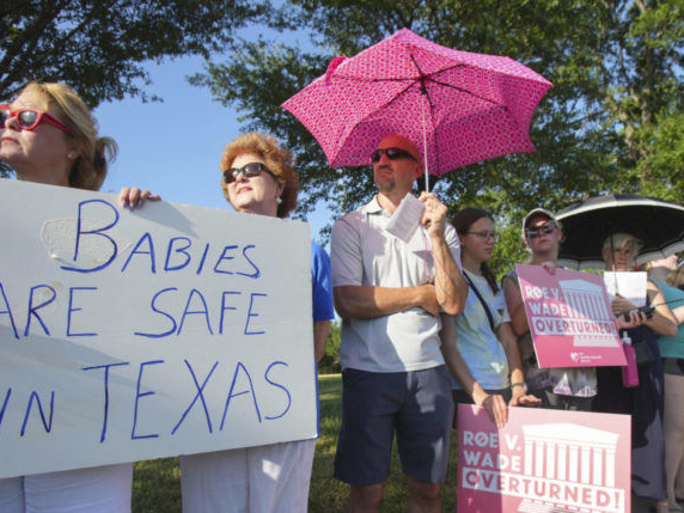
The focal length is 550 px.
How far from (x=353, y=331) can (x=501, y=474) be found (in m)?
0.97

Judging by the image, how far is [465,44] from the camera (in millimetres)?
10554

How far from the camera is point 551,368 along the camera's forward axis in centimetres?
341

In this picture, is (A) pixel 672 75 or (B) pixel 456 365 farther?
(A) pixel 672 75

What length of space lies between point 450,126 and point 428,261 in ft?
3.19

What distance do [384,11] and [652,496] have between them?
9985 millimetres

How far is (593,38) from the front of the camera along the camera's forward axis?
16.0 meters

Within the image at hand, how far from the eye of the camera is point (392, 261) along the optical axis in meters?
2.59

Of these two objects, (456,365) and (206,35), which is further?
(206,35)

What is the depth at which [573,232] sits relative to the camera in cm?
435

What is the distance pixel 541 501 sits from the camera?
2.50 metres

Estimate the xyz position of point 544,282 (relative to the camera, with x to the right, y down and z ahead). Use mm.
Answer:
(1232, 160, 3298)

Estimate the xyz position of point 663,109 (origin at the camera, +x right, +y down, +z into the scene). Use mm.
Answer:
(10281, -4708, 17194)

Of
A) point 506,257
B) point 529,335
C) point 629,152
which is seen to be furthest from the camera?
point 629,152

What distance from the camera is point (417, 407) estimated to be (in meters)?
2.47

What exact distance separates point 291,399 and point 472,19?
10.0 m

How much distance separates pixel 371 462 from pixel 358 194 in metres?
9.48

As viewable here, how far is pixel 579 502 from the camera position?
2450 millimetres

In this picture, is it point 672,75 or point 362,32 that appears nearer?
point 362,32

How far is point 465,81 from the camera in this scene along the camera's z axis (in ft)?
9.56

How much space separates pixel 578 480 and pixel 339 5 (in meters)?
10.5

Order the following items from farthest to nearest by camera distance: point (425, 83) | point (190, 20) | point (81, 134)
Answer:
point (190, 20) > point (425, 83) > point (81, 134)

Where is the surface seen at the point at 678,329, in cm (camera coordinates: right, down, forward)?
(264, 57, 420)
